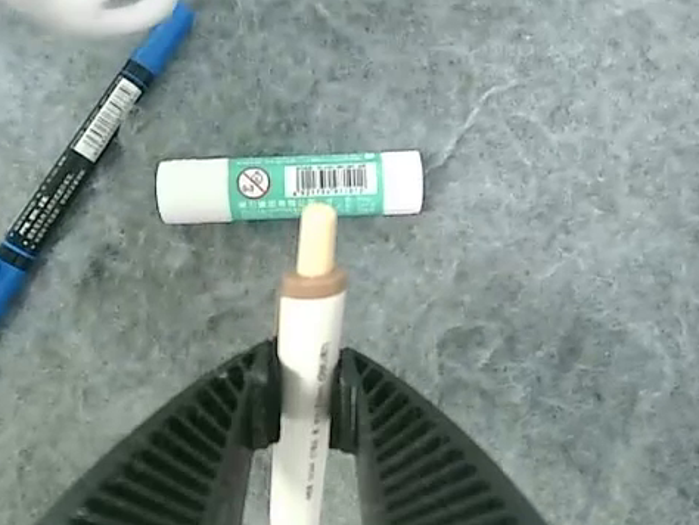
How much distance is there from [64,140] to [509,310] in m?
0.16

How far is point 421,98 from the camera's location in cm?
22.5

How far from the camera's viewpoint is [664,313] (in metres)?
0.21

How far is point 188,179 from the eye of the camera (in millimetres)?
204

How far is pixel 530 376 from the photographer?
21.2cm

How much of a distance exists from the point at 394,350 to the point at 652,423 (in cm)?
8.4

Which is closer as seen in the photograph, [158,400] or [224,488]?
[224,488]

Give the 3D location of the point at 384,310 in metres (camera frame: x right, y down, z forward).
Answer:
(0.011, 0.016, 0.215)

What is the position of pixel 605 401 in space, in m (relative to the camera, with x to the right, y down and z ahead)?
(0.081, 0.044, 0.211)

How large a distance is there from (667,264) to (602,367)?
40 mm

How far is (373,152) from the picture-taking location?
0.22m

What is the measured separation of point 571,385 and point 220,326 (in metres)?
0.11

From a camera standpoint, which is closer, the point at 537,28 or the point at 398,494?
the point at 398,494

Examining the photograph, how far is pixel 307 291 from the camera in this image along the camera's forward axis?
0.405 ft

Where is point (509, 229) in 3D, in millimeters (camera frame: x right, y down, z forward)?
(53, -11, 218)

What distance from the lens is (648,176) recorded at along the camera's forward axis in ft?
0.72

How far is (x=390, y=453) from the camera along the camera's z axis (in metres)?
0.10

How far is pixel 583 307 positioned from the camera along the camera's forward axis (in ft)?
0.70

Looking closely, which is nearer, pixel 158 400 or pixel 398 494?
pixel 398 494

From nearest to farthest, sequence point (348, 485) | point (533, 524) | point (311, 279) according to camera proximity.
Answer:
point (533, 524)
point (311, 279)
point (348, 485)

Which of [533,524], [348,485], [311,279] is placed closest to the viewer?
[533,524]

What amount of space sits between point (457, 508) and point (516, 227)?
14.0cm
